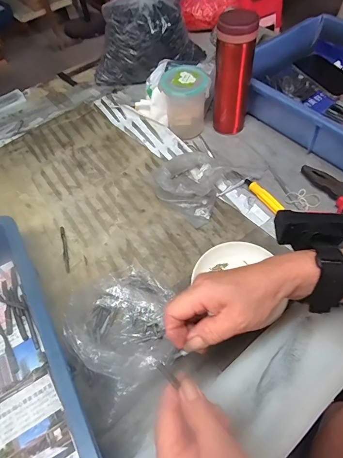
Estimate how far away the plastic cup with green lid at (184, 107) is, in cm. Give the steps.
Endpoints: (184, 65), (184, 140)
True span ≈ 13.3 cm
Span in pixels = 140 - 65 = 75 px
Focal length ≈ 320 px
Depth = focal length * true span / span in pixels = 320 * 13.3 / 75 = 56.7 cm
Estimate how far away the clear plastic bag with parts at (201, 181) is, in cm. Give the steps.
Endpoints: (192, 223), (255, 168)
True span ≈ 13.8 cm
Span in pixels = sqrt((255 - 192)^2 + (223 - 168)^2) = 84 px
Depth = focal length * true span / span in pixels = 320 * 13.8 / 84 = 52.6 cm
